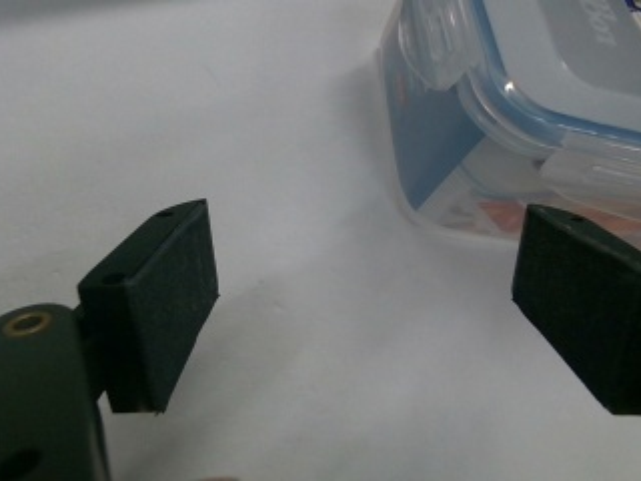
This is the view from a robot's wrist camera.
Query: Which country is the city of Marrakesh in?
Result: Marrakesh is in Morocco.
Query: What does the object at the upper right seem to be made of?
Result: Mostly clear plastic
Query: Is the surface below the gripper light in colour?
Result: Yes, the surface is whitish grey.
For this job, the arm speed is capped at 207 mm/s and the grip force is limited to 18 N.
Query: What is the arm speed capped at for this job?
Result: 207 mm/s
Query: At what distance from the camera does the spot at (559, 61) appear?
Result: 0.127 metres
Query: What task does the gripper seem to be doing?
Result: Possibly reaching for a lidded container
